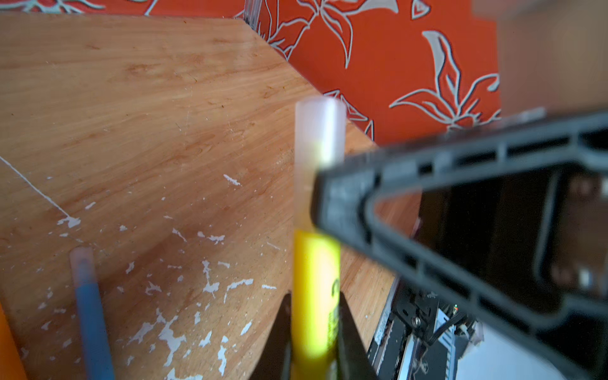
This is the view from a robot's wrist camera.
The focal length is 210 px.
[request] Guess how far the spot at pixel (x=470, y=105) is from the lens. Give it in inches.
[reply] approx. 19.4 in
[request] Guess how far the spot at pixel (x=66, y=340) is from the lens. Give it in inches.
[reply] approx. 7.2 in
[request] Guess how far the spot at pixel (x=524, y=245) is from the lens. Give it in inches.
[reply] approx. 2.4 in
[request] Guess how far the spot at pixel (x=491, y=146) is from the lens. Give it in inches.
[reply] approx. 2.1 in
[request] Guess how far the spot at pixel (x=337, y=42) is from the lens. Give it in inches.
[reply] approx. 23.4 in
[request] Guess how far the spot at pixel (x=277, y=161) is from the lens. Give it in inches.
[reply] approx. 15.5 in
